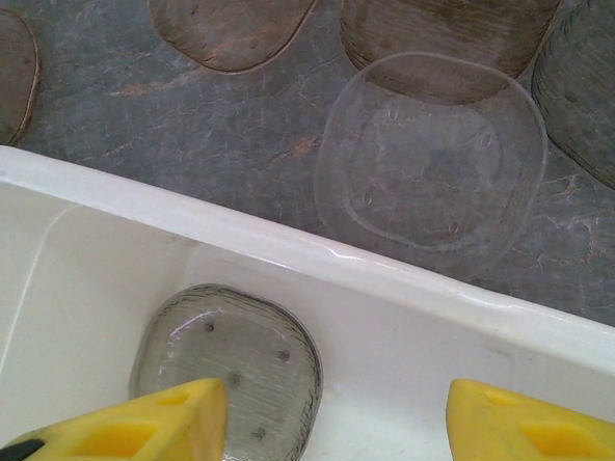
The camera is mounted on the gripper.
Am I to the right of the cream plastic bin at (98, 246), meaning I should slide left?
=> Yep.
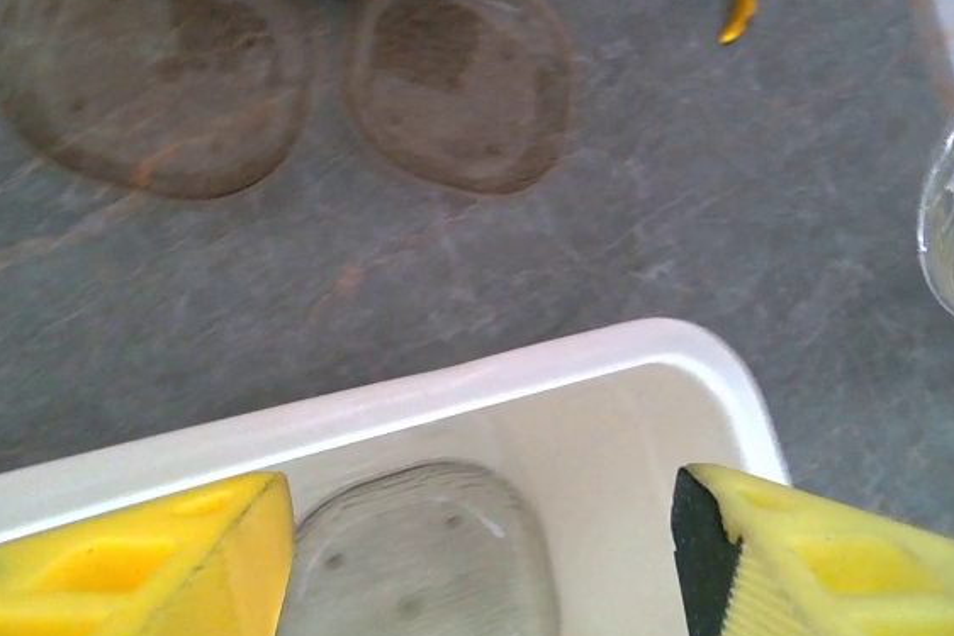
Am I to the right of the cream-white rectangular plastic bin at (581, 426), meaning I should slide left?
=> Nope.
